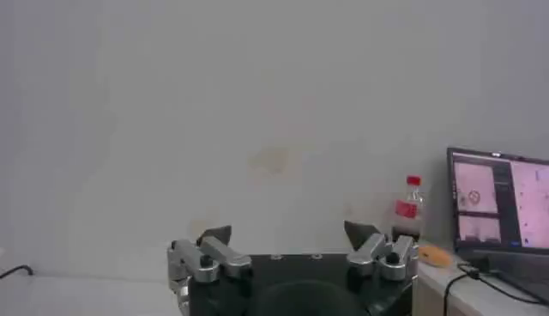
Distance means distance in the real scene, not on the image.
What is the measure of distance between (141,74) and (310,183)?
45.7 cm

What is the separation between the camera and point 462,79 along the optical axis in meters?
0.693

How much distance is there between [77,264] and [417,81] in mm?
916

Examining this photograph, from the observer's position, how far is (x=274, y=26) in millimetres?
629

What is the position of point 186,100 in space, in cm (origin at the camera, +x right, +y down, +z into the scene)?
(-20.2, -13.7, 62.7)

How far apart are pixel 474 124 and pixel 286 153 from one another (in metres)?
0.495

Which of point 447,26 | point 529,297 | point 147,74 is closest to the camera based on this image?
point 529,297

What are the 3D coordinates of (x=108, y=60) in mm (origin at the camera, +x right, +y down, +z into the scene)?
(-366, -220, 602)

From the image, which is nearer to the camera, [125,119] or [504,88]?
[125,119]

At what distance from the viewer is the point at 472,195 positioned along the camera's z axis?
0.669 m

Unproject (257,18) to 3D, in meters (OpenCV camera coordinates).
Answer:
(-0.042, -0.321, 0.624)

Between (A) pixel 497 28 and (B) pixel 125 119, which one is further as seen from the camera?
(A) pixel 497 28

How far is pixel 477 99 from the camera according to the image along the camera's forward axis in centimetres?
70.3

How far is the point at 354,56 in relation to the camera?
2.150ft

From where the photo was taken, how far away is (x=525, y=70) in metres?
0.711

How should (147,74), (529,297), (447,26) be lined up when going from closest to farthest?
(529,297)
(147,74)
(447,26)

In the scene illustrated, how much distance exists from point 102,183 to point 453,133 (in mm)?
857

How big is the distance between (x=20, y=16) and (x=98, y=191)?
394 millimetres

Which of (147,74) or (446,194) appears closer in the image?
(147,74)

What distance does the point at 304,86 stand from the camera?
2.135ft

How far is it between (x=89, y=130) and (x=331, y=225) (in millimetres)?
600

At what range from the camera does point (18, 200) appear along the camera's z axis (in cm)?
61.4

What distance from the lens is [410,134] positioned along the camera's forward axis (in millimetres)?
692
